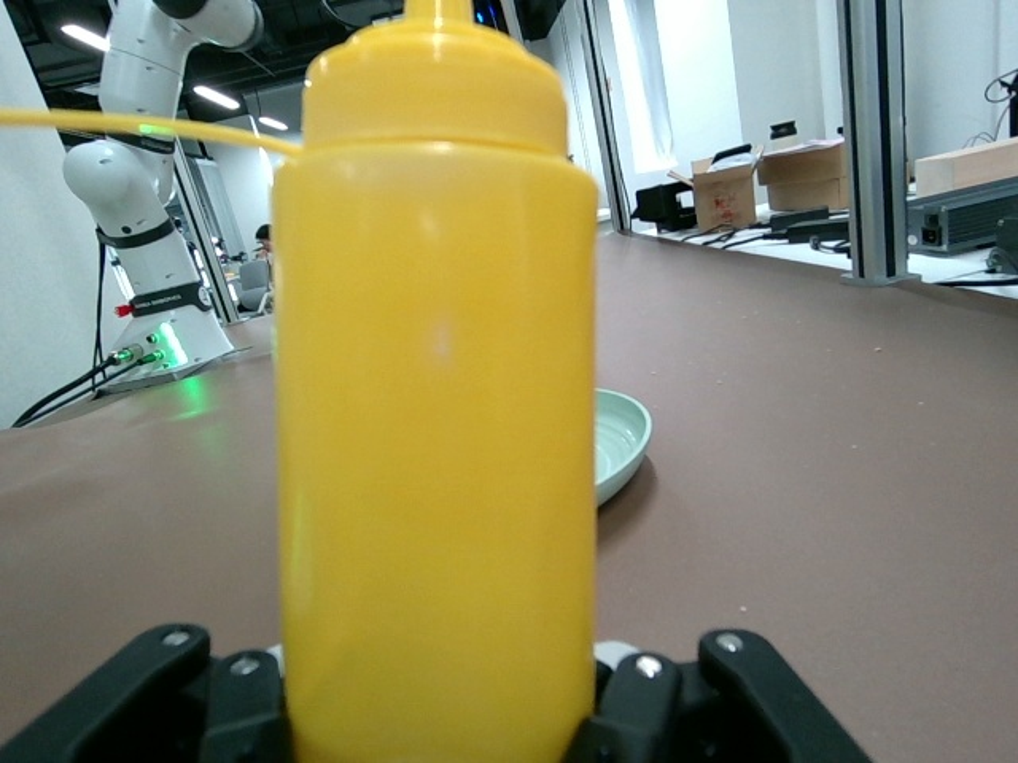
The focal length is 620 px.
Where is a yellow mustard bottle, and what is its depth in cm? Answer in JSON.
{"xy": [433, 231], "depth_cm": 7.8}
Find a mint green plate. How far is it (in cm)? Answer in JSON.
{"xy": [624, 428], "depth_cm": 40.0}
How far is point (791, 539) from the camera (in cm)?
27.6
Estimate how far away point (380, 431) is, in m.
0.08
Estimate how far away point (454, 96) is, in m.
0.08
